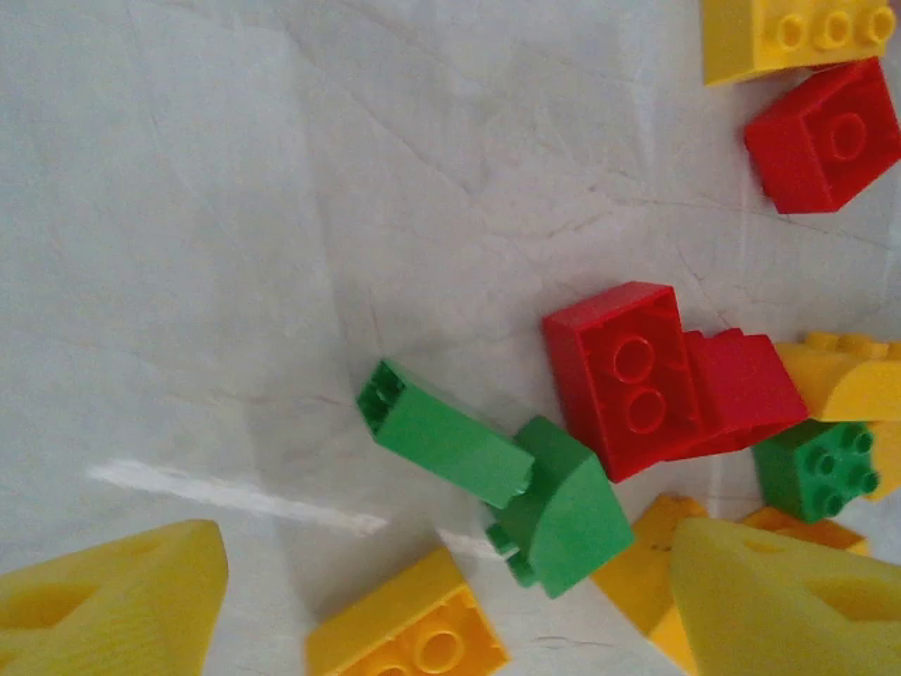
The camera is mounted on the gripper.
How much left-right adjustment before the fingers are lined up with the red brick located at column 627, row 373? -> About 5.0 centimeters right, I think.
Find which of the curved green brick located at column 570, row 514 and the long green brick located at column 442, row 442 is closer to the robot's fingertips. -> Looks like the long green brick.
how much further forward from the fingertips to the red brick located at column 627, row 373 -> Around 6.5 centimeters forward.
